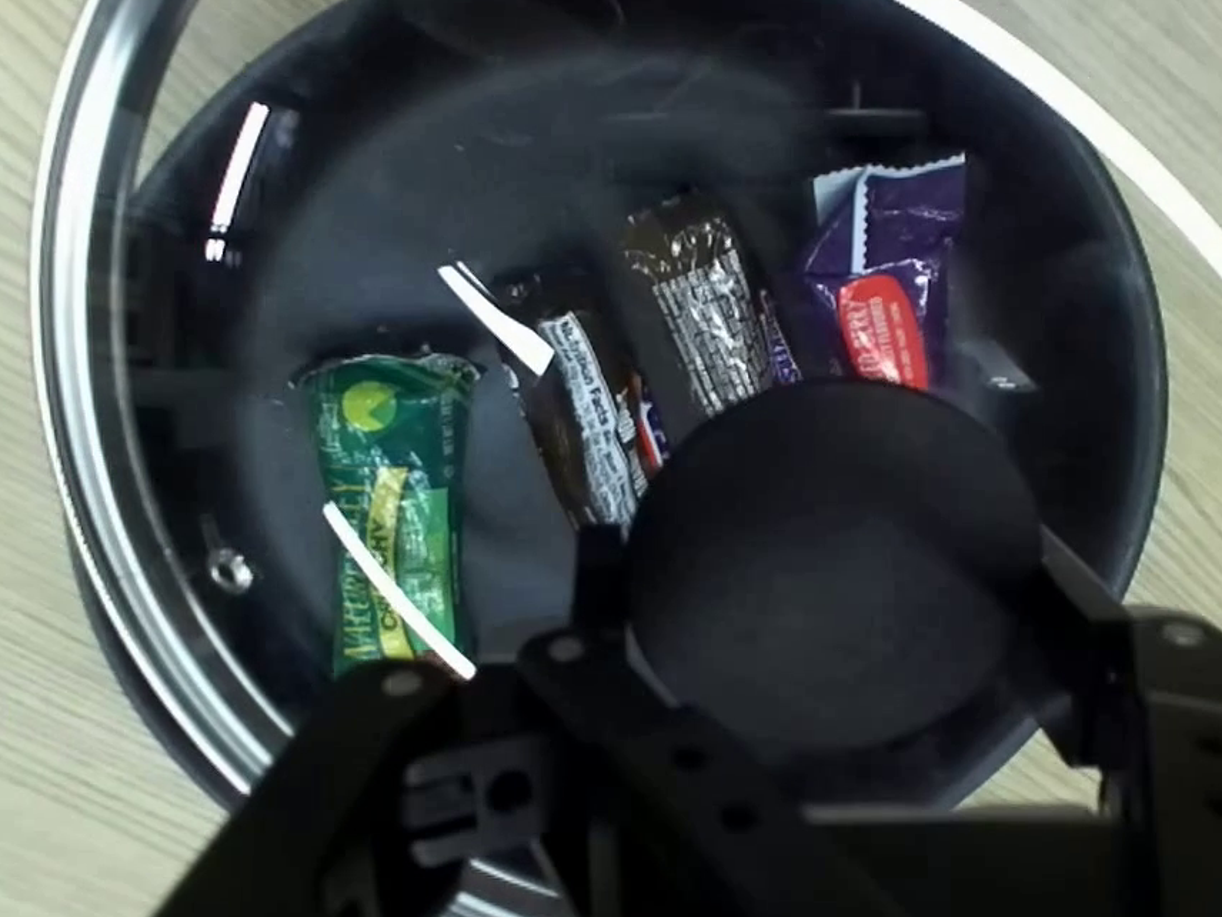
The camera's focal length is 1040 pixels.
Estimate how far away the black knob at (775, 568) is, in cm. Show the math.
Physical span ≈ 5.6 cm
Opposite edges: (633, 568), (1034, 568)
Apparent span = 1034 - 633 = 401 px
Distance = focal length × physical span / apparent span = 1040 × 5.6 / 401 = 14.5 cm
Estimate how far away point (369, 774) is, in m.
0.100
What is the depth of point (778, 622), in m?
0.146
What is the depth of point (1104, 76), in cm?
29.7
